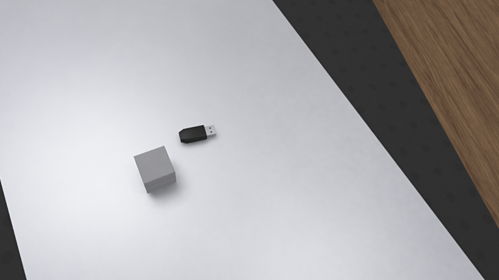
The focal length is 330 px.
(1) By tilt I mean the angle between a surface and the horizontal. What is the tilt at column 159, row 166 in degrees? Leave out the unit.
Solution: 0
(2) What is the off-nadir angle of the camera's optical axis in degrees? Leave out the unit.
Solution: 28
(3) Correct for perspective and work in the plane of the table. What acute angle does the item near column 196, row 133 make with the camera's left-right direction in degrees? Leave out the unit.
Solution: 18
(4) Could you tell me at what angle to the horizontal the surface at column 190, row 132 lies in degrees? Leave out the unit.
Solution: 1
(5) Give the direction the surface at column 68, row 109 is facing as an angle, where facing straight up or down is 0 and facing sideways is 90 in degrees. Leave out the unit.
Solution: 0
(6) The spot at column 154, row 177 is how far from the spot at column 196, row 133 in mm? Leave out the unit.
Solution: 76
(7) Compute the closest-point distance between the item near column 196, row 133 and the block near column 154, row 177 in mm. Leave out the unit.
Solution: 24
